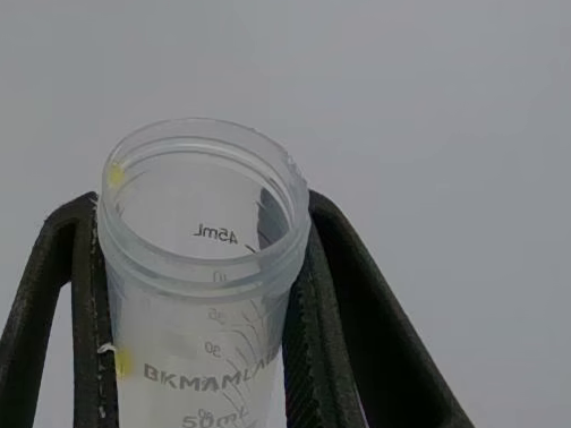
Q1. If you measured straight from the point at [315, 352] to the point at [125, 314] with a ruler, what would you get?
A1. Roughly 40 mm.

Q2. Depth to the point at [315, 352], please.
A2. Somewhere near 131 mm.

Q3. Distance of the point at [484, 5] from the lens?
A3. I'd say 341 mm.

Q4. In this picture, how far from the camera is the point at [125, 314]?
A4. I'd estimate 146 mm.

